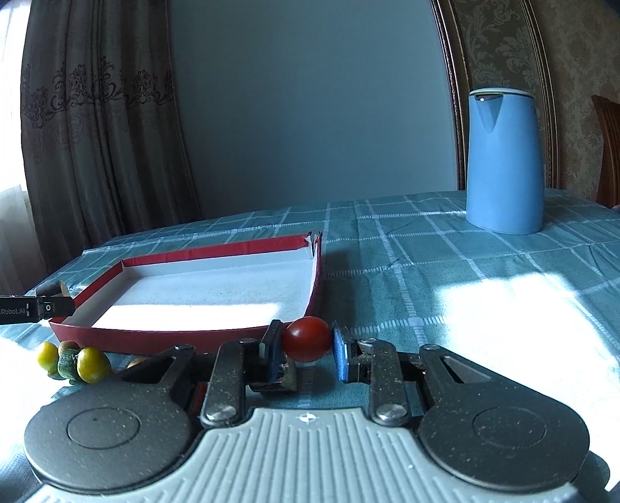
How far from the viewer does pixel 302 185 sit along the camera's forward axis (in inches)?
47.78

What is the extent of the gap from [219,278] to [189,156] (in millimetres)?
1216

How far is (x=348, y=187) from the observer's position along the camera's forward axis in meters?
1.146

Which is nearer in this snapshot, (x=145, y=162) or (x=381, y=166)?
(x=381, y=166)

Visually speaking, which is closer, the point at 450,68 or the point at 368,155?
the point at 450,68

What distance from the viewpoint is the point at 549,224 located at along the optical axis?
0.382 m

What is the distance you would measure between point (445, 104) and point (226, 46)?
38.98 inches

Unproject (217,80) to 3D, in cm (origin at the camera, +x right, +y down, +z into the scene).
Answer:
(-41.4, -83.4, 113.0)

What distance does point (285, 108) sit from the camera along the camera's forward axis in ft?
3.599

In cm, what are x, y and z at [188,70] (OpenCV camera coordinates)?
(-59.4, -94.4, 114.8)

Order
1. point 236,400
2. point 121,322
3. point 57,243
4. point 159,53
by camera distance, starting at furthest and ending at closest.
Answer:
point 159,53
point 57,243
point 121,322
point 236,400

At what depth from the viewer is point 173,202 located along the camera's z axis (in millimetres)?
1305

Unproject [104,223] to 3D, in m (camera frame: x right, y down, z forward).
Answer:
(-0.759, -0.131, 0.899)

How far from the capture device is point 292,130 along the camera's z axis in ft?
3.691

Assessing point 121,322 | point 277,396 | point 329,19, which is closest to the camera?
point 277,396

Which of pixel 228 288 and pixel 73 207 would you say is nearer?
pixel 228 288

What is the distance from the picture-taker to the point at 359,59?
2.987 ft

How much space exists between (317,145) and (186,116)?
0.711 m

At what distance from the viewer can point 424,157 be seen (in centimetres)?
97.9

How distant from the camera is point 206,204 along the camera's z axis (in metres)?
1.423

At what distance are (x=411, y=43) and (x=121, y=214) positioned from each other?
4.361 ft

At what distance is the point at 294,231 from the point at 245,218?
0.638 ft

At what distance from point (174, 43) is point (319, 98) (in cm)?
89.5
